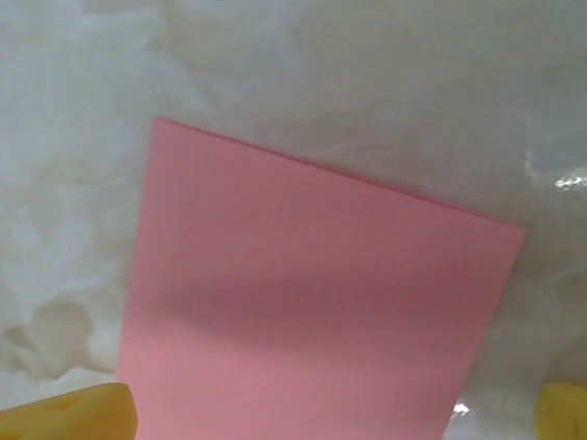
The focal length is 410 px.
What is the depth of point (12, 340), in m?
0.14
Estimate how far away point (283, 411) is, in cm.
11.4
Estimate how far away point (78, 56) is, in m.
0.11
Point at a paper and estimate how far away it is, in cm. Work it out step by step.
Position in the image: (312, 338)
Endpoints: (128, 302), (455, 401)
Size in the image = sqrt((455 - 128)**2 + (401 - 302)**2) = 342 px
Physical size ~ 9.5 cm
Distance = focal length * physical size / size in the image = 410 * 9.5 / 342 = 11.4 cm
